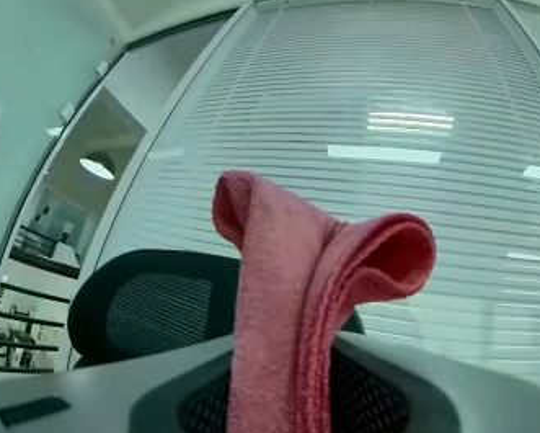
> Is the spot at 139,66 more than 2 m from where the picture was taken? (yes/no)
no
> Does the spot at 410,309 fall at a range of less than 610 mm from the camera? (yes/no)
yes
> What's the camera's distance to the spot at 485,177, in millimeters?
353 mm
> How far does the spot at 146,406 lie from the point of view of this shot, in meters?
0.050 m
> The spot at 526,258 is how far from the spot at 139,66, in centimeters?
207.8 cm
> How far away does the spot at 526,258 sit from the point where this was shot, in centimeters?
27.5 cm
